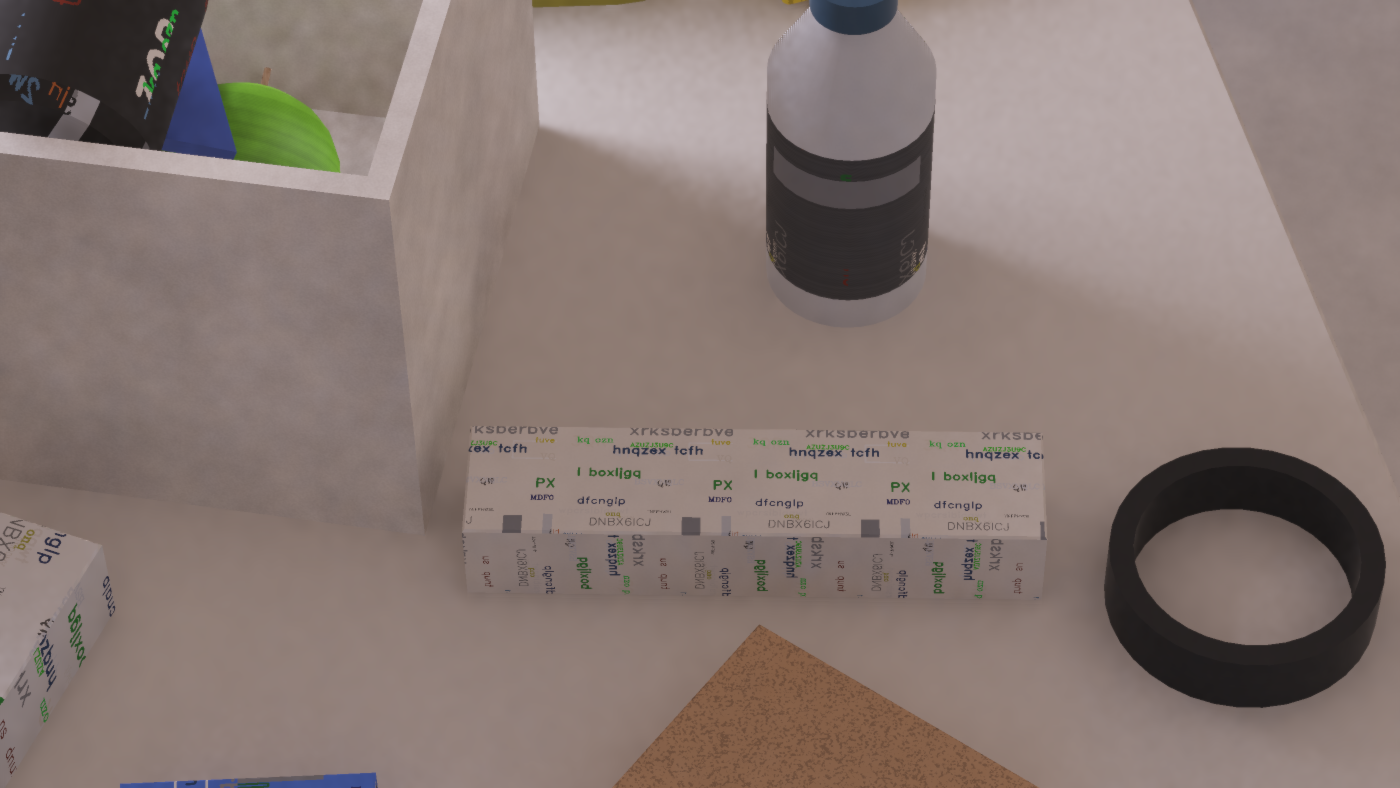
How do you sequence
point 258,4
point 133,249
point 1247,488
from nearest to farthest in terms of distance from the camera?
point 133,249
point 1247,488
point 258,4

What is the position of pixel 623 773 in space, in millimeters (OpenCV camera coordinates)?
(-25, 125, 1252)

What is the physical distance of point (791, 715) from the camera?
1.234m

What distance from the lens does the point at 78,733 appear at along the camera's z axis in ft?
4.150

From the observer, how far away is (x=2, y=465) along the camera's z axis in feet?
4.358

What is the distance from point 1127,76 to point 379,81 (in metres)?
0.285

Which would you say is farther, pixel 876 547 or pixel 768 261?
pixel 768 261

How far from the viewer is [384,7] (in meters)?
1.397

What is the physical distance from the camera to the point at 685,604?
1297 millimetres

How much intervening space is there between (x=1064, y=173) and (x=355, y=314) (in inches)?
12.54

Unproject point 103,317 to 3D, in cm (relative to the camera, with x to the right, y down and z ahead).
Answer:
(-19.7, -2.5, 125.6)

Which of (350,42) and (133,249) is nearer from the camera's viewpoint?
(133,249)

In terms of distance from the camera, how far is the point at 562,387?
1359mm

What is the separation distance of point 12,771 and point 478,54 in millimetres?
288

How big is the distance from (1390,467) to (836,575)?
1046 millimetres

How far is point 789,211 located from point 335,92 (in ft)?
0.654

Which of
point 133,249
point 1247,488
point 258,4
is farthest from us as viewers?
point 258,4

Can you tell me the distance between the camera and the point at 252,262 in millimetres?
1221

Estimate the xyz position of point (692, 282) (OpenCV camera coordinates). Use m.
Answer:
(-0.003, -0.041, 1.391)

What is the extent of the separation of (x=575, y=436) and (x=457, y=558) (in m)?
0.060

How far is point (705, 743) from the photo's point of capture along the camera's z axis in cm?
122.8

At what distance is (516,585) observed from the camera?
51.03 inches
